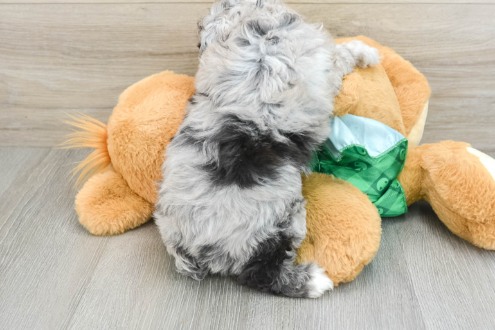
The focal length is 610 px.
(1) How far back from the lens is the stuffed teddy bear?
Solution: 59.6 cm.
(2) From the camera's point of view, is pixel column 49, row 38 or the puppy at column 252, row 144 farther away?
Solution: Pixel column 49, row 38.
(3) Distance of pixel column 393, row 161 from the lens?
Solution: 61.3 cm.
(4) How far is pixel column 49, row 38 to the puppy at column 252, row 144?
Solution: 36.4 cm.
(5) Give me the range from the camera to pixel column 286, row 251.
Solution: 55.2 cm.
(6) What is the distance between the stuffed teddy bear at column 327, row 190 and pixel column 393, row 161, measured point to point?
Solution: 7.6 cm.
